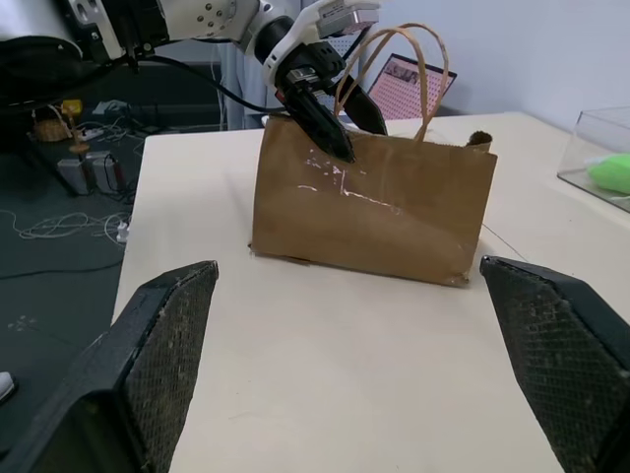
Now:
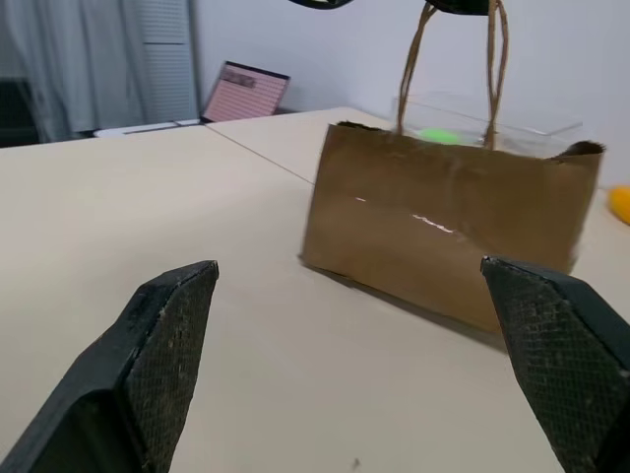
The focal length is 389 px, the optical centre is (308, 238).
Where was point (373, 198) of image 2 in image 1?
moved
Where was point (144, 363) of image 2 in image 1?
on the gripper
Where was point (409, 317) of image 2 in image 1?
hidden
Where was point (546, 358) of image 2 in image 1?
on the gripper
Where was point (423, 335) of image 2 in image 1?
hidden
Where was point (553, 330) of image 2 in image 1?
on the gripper
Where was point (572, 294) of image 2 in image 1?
on the gripper
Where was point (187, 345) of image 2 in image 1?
on the gripper
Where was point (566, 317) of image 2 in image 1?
on the gripper
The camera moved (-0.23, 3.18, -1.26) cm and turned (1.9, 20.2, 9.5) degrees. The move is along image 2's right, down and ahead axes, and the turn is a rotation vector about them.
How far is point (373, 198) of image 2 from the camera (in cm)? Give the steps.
Match in image 1: it moved, so can't triangulate
Depth ≈ 31.2 cm
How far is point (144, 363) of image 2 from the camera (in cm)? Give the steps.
Match in image 1: it moves with the camera, so can't triangulate
Depth ≈ 6.2 cm
